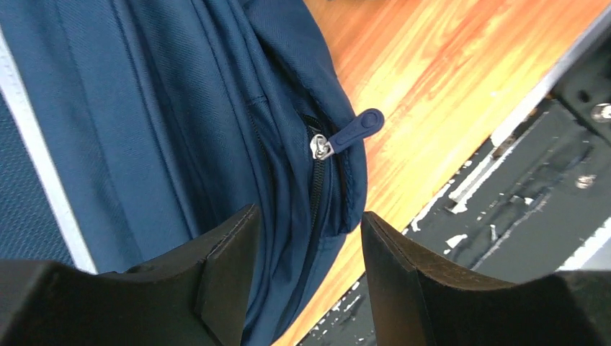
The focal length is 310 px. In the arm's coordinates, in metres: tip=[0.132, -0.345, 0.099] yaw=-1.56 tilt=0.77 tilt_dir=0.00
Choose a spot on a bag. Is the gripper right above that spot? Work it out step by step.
Bag: pixel (187, 112)
Going straight down, the gripper lands at: (309, 207)
Gap right in the picture ≈ -0.060 m
Gap up in the picture ≈ 0.049 m
Picture right, in the arm's axes = (cos(yaw), sin(yaw)) = (cos(-1.56), sin(-1.56)) = (0.011, -1.000)
Picture up, in the arm's axes = (-sin(yaw), cos(yaw)) = (1.000, 0.011)
Move = gap right × picture right + gap up × picture up = -0.060 × (0.011, -1.000) + 0.049 × (1.000, 0.011) = (0.048, 0.061) m
Goal = tip + move = (0.132, -0.345) + (0.048, 0.061) = (0.180, -0.284) m
Length of the move = √(0.048² + 0.061²) = 0.078 m
Lined up (within 0.02 m)? 0.078 ≥ 0.02, so no
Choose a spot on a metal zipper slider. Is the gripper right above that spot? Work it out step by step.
Metal zipper slider: pixel (365, 125)
Going straight down, the gripper lands at: (309, 207)
Gap right in the picture ≈ 0.028 m
Gap up in the picture ≈ 0.044 m
Picture right, in the arm's axes = (cos(yaw), sin(yaw)) = (cos(-1.56), sin(-1.56)) = (0.011, -1.000)
Picture up, in the arm's axes = (-sin(yaw), cos(yaw)) = (1.000, 0.011)
Move = gap right × picture right + gap up × picture up = 0.028 × (0.011, -1.000) + 0.044 × (1.000, 0.011) = (0.044, -0.028) m
Goal = tip + move = (0.132, -0.345) + (0.044, -0.028) = (0.176, -0.373) m
Length of the move = √(0.044² + (-0.028)²) = 0.052 m
Lined up (within 0.02 m)? 0.052 ≥ 0.02, so no
